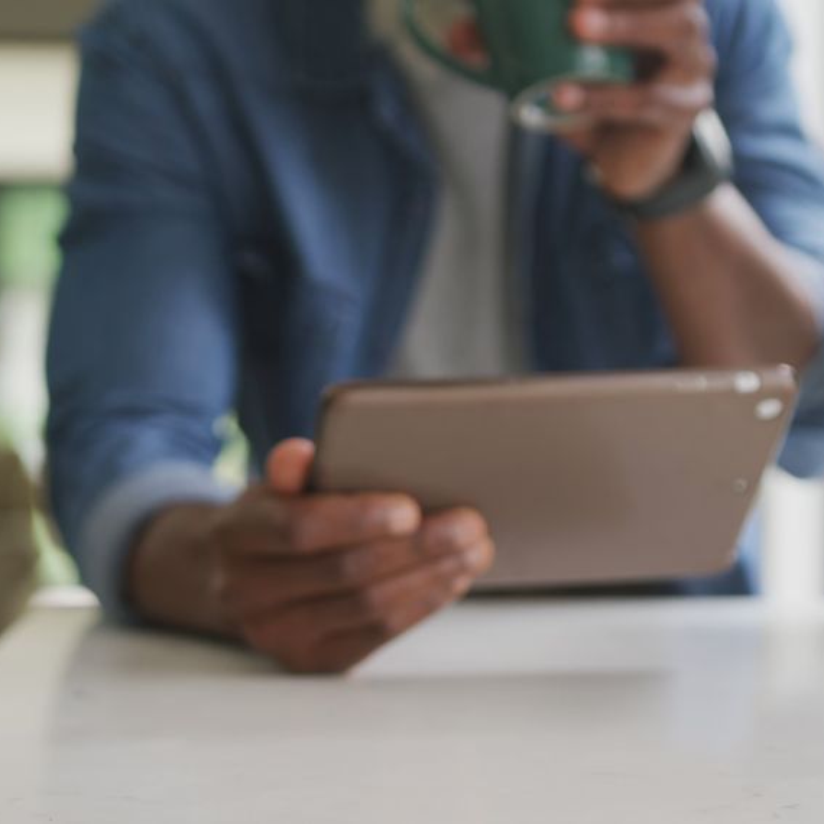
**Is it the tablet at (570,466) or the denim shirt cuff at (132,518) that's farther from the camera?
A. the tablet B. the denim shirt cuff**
B. the denim shirt cuff

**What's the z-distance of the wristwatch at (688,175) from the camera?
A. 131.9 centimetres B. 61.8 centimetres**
A. 131.9 centimetres

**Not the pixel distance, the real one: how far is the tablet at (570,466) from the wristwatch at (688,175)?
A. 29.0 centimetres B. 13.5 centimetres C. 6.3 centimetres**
A. 29.0 centimetres

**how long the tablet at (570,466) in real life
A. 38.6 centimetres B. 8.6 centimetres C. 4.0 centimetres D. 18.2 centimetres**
D. 18.2 centimetres

